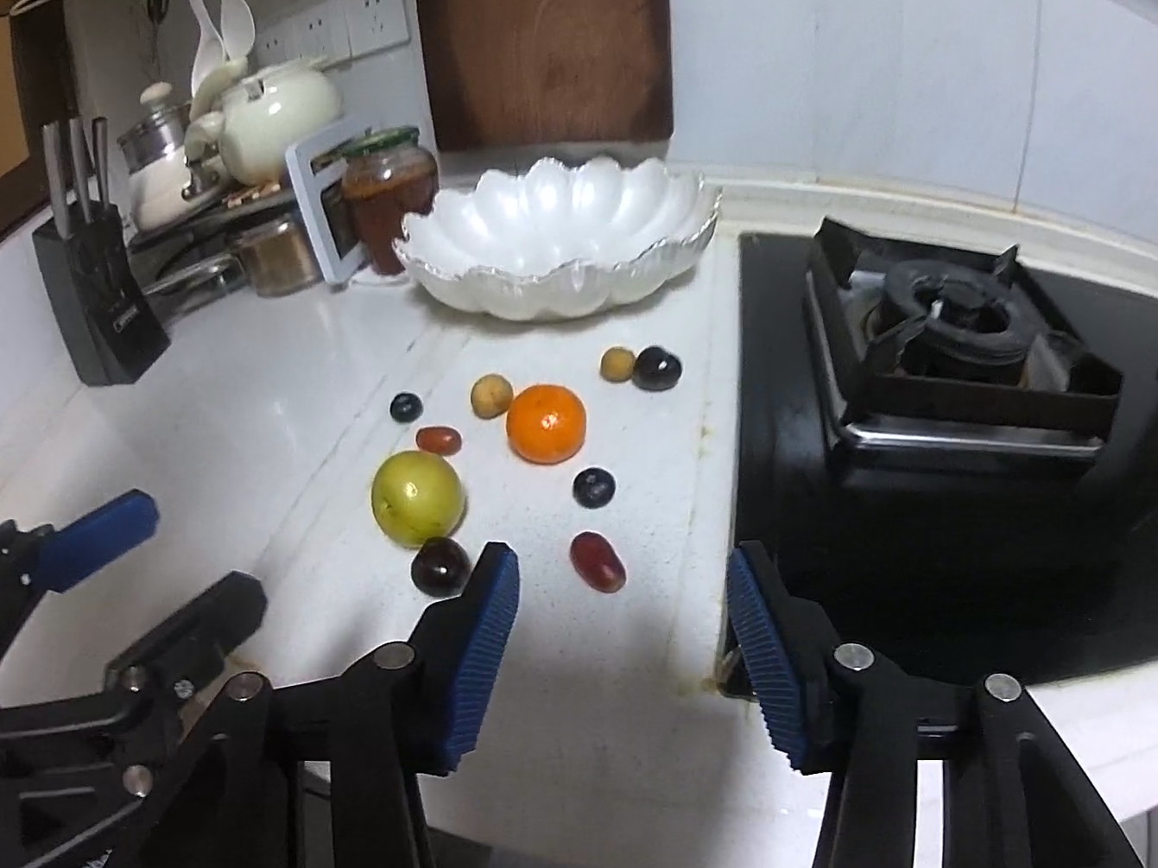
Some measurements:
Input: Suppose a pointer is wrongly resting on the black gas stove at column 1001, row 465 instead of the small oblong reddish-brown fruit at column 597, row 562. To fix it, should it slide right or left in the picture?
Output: left
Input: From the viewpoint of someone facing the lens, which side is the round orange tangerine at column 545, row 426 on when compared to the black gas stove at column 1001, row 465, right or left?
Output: right
